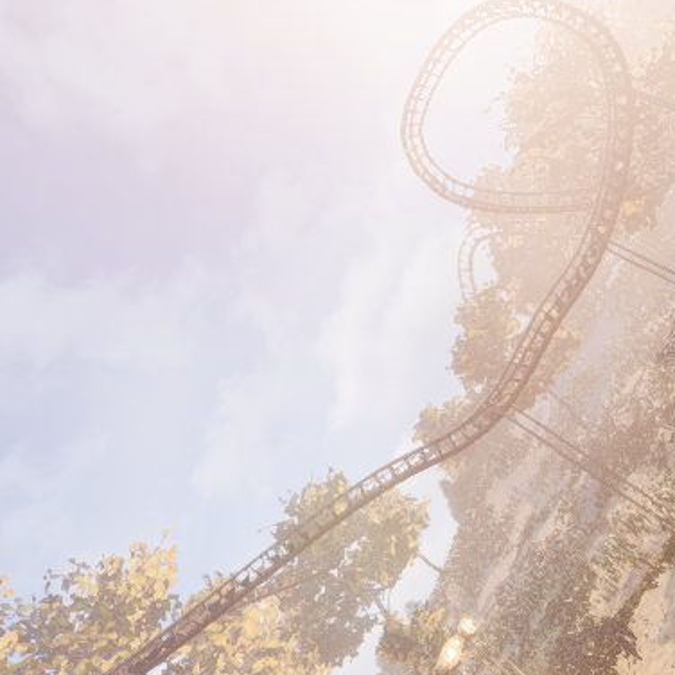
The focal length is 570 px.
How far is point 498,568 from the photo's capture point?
57.0m

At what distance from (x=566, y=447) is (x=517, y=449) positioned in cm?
1454

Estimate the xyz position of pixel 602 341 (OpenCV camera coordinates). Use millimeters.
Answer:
(31074, 255, 64788)

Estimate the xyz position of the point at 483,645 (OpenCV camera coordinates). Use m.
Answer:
(11.47, 22.88, 46.22)

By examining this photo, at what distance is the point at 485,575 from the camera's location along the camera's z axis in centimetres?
5959

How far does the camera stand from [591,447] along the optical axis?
46445 mm

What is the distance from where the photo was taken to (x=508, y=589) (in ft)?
164

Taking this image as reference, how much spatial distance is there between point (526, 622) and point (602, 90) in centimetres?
3635

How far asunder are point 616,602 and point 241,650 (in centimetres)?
4222

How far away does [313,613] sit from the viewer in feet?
188

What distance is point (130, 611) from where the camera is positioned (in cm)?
5415

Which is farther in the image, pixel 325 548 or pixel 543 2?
pixel 325 548

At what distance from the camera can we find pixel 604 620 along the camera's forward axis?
23318 mm

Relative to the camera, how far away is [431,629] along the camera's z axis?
126 feet

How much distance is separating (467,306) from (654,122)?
21683 mm

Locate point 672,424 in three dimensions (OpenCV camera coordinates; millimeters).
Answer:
(20113, 5030, 33496)

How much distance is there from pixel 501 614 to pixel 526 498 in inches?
666

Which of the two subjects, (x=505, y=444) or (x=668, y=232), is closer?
(x=668, y=232)

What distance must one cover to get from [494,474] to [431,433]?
1014 cm

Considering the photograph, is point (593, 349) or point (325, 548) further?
point (593, 349)

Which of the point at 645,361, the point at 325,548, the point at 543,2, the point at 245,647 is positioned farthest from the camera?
the point at 245,647

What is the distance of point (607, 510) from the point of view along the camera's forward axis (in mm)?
36699

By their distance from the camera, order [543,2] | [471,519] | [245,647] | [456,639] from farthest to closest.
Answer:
[471,519]
[245,647]
[543,2]
[456,639]
